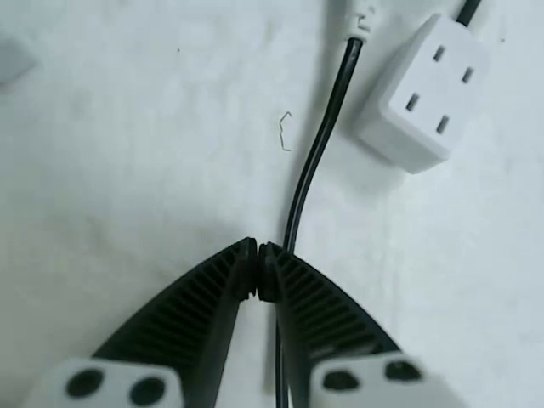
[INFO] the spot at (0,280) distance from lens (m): 0.121
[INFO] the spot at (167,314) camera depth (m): 0.094
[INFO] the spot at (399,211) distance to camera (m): 0.143
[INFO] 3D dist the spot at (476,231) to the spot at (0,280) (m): 0.167
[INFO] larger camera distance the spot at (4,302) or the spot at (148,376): spot at (4,302)
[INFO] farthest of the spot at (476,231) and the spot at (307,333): spot at (476,231)
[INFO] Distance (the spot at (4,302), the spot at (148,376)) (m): 0.079
